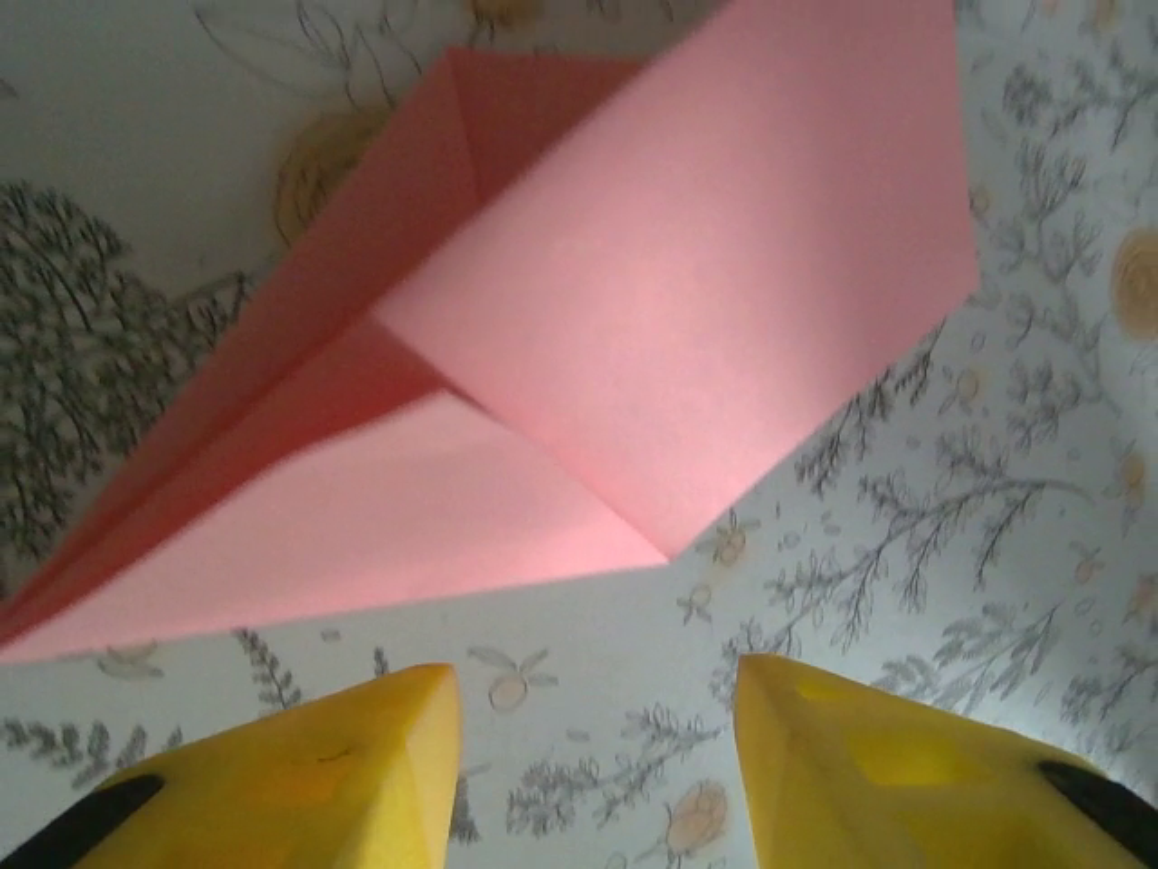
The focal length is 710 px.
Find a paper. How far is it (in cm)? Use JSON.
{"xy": [540, 343], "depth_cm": 12.2}
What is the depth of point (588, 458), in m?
0.142
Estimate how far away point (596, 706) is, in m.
0.165
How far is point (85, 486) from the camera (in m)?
0.120
